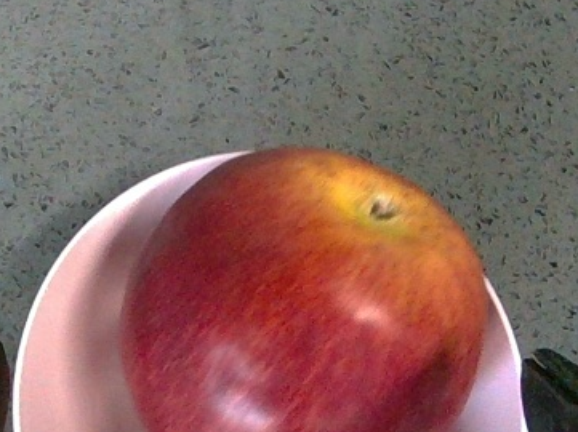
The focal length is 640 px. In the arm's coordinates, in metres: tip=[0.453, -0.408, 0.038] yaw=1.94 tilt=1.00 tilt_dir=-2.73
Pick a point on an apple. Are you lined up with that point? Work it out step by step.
Apple: pixel (308, 327)
Spot straight below the gripper: (254, 386)
Offset right in the image ~ 0.009 m
Offset up in the image ~ 0.009 m
Image right, in the arm's axes = (cos(yaw), sin(yaw)) = (cos(1.94), sin(1.94)) = (-0.361, 0.933)
Image up, in the arm's axes = (-sin(yaw), cos(yaw)) = (-0.933, -0.361)
Move = offset right * image right + offset up * image up = 0.009 * (-0.361, 0.933) + 0.009 * (-0.933, -0.361) = (-0.012, 0.005) m
New position = tip + move = (0.453, -0.408) + (-0.012, 0.005) = (0.441, -0.403) m
Distance to move = sqrt((-0.012)**2 + 0.005**2) = 0.013 m
Lined up (within 0.02 m)? 0.013 < 0.02, so yes
